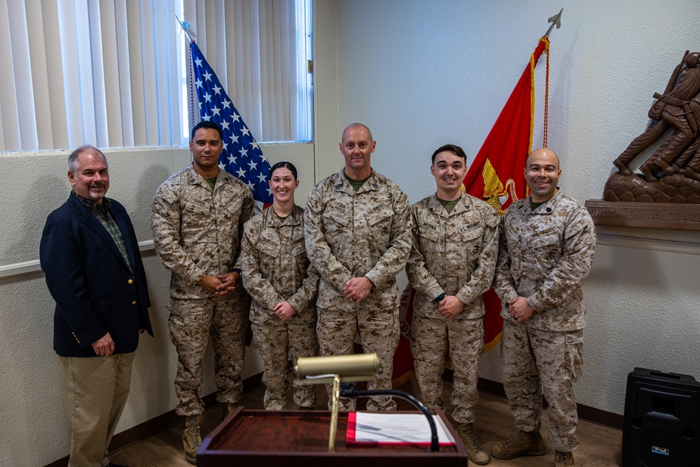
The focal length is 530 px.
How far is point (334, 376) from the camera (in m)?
1.269
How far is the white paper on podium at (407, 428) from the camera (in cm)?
142.4
